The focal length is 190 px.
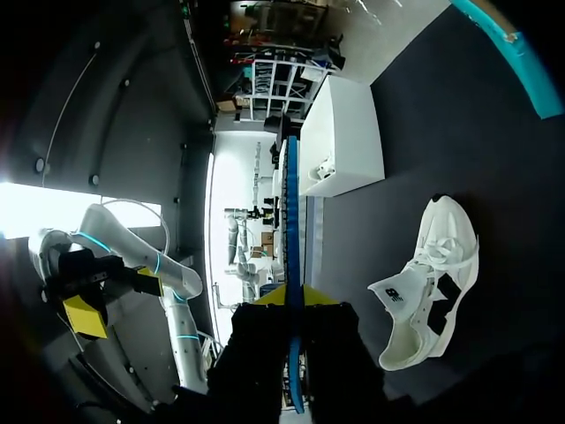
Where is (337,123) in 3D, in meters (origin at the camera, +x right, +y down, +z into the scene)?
(0.099, -0.223, 0.391)

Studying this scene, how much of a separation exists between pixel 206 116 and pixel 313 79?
10.254ft

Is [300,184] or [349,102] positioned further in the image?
[300,184]

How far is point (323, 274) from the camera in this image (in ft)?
2.802

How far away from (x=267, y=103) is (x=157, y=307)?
17.642 feet

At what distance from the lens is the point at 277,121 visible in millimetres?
3918

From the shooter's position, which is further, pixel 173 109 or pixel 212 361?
pixel 212 361

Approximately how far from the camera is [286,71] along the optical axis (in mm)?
2952

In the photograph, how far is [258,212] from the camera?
66.66 inches

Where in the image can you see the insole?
[291,238]

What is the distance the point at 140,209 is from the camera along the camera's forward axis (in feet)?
5.177

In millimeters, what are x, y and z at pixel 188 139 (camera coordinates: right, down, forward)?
(-2938, -2145, 4135)

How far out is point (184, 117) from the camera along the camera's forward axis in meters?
3.550

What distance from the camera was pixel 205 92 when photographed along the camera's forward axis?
3.447 m

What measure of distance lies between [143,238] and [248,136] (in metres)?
3.526

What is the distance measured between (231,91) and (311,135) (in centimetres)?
339.9

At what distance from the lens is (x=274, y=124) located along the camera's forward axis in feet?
12.853

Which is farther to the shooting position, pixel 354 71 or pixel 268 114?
pixel 268 114
